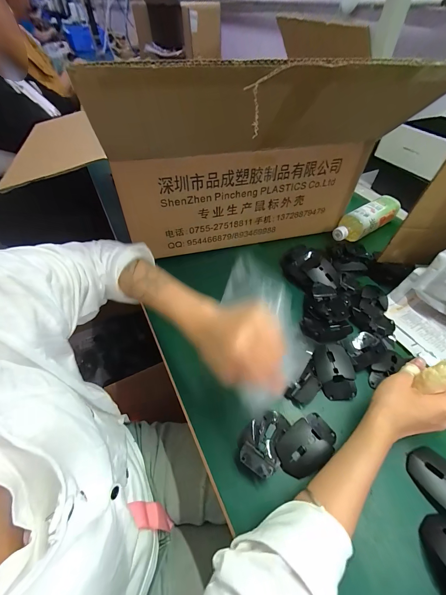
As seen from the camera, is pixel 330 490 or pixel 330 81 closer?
pixel 330 490

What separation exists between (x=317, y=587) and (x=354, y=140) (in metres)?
0.62

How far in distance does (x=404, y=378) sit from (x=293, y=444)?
6.52 inches

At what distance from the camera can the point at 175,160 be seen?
16.30 inches

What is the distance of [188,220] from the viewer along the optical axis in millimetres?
507

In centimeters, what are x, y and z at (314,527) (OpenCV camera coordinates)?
(8.5, 21.5, 23.8)

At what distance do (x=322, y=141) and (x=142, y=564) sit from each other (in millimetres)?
694

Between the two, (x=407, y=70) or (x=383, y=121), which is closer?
(x=407, y=70)

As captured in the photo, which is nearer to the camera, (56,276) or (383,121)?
(56,276)

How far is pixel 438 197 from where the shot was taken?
1.427ft

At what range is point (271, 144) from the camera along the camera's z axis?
43.4cm

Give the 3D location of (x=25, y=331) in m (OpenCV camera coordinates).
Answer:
(-0.181, 0.031, 0.233)

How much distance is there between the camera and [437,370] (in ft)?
1.02

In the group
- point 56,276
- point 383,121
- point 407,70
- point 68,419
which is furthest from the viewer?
point 383,121

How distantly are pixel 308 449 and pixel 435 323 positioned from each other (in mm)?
342

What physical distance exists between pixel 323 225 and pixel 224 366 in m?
0.51

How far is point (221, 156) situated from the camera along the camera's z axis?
430 mm

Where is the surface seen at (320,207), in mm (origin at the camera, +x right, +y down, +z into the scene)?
(224, -206, 582)

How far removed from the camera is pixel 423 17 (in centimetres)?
71.3

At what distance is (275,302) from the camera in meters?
0.28

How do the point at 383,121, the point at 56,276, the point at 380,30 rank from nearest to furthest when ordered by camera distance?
the point at 56,276
the point at 383,121
the point at 380,30

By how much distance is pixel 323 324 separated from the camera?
1.458 feet

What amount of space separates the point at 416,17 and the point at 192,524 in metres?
1.33
